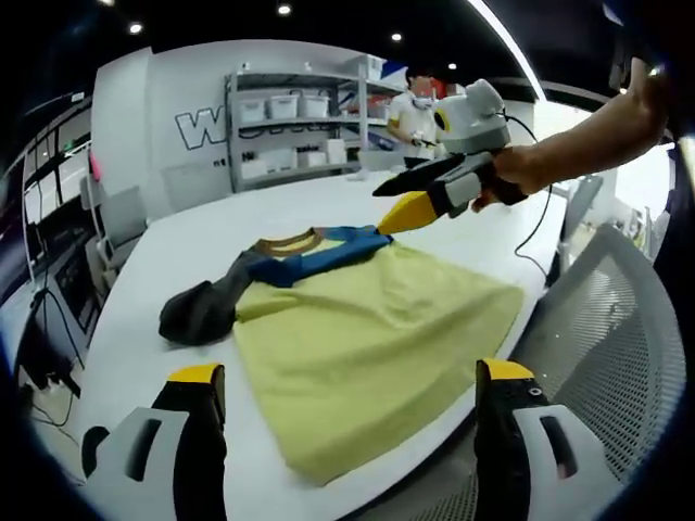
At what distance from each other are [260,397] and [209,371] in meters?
0.116

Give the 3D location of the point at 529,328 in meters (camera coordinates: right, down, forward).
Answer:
(0.237, 0.091, 0.231)

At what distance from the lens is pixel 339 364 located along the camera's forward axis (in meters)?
0.206

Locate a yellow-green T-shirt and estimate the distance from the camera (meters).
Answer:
[374, 337], 0.236 meters

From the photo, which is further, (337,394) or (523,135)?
(523,135)

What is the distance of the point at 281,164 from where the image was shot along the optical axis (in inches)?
88.97

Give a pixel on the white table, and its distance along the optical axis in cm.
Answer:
(184, 244), 50.2 cm

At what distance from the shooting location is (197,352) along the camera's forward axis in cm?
21.4

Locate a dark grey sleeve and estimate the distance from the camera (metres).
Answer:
(202, 309), 0.237 metres

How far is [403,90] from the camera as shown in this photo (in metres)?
2.491

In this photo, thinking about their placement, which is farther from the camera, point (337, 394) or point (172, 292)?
point (172, 292)

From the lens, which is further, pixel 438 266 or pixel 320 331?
pixel 438 266

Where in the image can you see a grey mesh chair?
[608,325]

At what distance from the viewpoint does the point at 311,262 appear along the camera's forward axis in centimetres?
37.4

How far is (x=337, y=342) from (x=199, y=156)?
270.9cm

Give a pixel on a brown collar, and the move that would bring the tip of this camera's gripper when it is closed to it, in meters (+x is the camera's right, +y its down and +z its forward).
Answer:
(289, 242), offset (-0.123, -0.086, 0.331)

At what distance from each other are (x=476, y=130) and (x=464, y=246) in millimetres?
303

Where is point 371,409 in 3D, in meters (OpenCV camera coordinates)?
(0.017, 0.123, 0.160)

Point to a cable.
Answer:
[532,233]

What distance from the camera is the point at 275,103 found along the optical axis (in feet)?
5.782

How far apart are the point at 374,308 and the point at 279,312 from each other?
0.119 meters

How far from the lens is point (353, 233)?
468mm

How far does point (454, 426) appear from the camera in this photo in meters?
0.144
